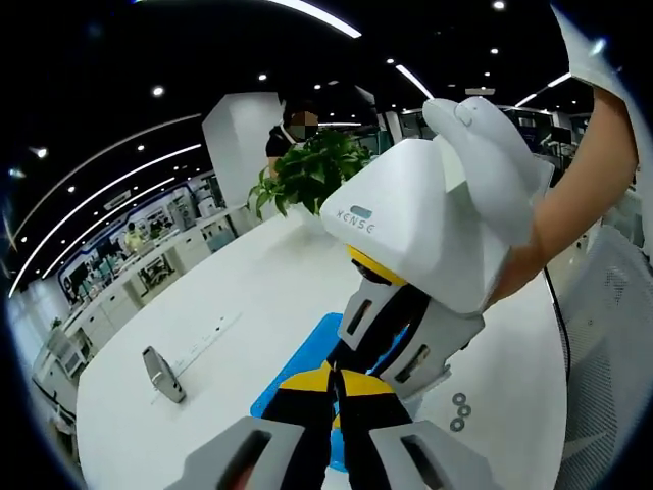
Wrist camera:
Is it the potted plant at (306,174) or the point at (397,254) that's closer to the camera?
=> the point at (397,254)
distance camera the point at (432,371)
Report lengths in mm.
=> ~96 millimeters
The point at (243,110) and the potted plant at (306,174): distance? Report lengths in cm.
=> ~280.1 centimeters
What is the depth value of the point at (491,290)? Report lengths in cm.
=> ~6.7 centimeters
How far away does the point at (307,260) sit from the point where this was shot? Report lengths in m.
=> ~0.564 meters
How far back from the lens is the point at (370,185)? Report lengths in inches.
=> ~2.7 inches
